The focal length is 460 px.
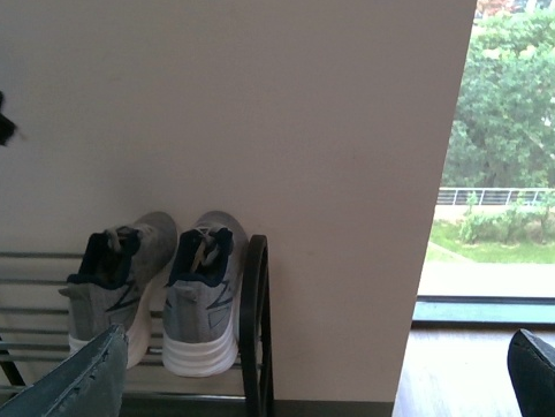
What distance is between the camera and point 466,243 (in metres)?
1.18

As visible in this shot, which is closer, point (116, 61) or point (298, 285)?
point (116, 61)

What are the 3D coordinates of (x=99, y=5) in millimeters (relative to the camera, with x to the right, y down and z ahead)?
(-196, -223, 518)

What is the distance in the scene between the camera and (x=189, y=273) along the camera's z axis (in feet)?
1.48

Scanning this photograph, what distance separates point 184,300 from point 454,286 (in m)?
1.01

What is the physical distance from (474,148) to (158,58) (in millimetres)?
758

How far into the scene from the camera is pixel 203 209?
64.1 centimetres

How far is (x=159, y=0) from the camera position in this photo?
20.19 inches

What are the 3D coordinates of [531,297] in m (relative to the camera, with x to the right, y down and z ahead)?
(0.717, 0.252, 1.267)

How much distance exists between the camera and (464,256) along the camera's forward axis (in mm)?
1203

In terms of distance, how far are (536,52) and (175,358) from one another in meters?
0.89

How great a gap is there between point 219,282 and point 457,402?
80.9 centimetres

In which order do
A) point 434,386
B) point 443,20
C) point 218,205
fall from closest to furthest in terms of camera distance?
1. point 443,20
2. point 218,205
3. point 434,386

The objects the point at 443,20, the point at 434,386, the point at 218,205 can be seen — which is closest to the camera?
the point at 443,20

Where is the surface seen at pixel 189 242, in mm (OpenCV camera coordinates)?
(-99, 38, 514)

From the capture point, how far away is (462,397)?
1022 mm

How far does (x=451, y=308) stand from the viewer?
1263mm

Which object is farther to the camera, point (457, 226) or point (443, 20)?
point (457, 226)

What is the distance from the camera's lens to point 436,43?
52.3cm

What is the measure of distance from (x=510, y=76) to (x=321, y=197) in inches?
22.78

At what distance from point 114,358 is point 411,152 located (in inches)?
21.63

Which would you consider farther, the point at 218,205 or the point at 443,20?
the point at 218,205

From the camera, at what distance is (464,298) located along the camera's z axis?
129.2 cm
